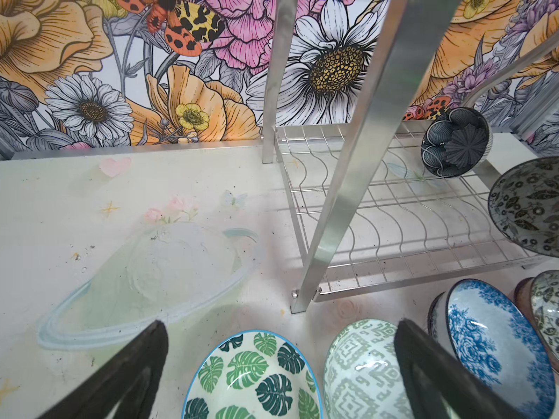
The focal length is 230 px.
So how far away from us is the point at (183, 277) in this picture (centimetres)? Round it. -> roughly 33 centimetres
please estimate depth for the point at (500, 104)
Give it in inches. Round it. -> roughly 23 inches
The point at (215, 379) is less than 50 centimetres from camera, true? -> yes
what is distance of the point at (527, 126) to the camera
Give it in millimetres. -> roughly 613 millimetres
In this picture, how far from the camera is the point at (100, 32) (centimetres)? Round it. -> roughly 34 centimetres
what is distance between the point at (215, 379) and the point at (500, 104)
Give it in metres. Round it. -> roughly 0.82 metres
